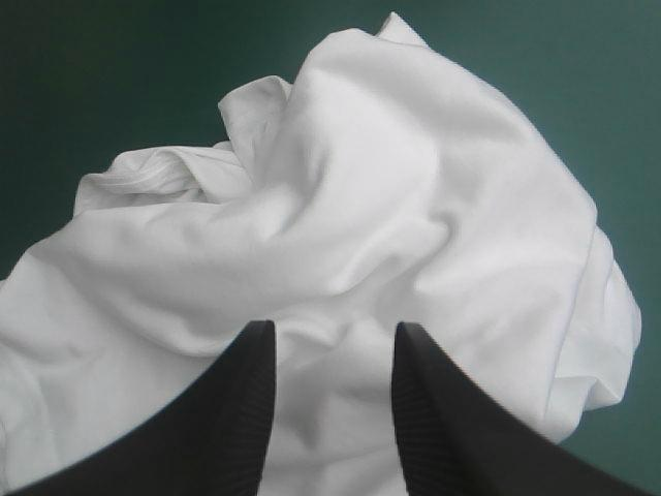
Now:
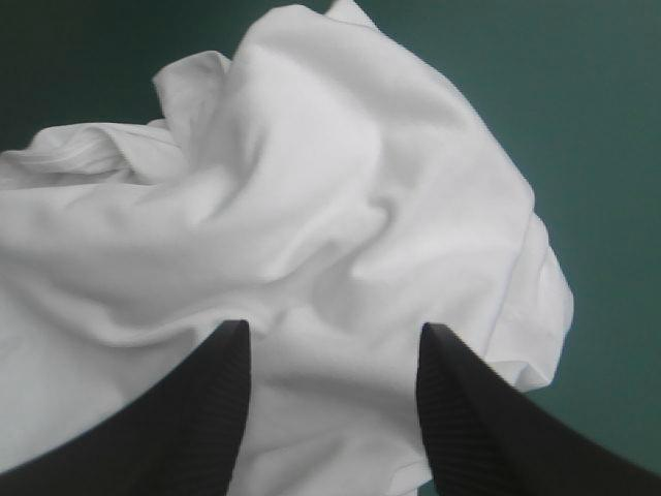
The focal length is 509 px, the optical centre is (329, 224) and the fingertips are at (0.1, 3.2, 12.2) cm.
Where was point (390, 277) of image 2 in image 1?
[453, 292]
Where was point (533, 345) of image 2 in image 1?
[601, 361]
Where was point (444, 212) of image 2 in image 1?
[506, 227]
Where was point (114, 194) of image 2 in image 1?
[188, 213]
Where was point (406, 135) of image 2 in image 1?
[464, 151]
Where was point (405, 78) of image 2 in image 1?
[461, 94]
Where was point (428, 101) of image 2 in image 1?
[485, 117]
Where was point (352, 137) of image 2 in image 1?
[411, 154]
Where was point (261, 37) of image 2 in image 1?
[321, 61]
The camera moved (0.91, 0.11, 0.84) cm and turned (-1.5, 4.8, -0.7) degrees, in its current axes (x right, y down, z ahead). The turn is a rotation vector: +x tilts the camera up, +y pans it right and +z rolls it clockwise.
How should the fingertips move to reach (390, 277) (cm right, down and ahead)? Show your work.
In image 1: (453, 292)
Lens distortion: small
With the camera's turn undone = (453, 292) rotated by (1.5, -4.8, 0.7) degrees = (408, 279)
Disparity in x = 408 - 390 = 18 px
Pixels from centre = 408 - 329 = 79 px
Depth = (focal length × move right - pixels from centre × move ahead) / disparity = (509 × 0.91 - 79 × 0.84) / 18 = (463.19 - 66.36) / 18 = 396.83 / 18 = 22.0 cm
Right of the camera = (x - centre x) × depth / focal length = (390 - 329) × 22.0 / 509 = 2.6 cm
Down from the camera = (y - centre y) × depth / focal length = (277 - 224) × 22.0 / 509 = 2.3 cm
From the fingertips = (right, down, depth) - fingertips = (2.6, 2.3, 22.0) - (0.1, 3.2, 12.2) = (2.5, -0.9, 9.8) cm
Between the fingers? no
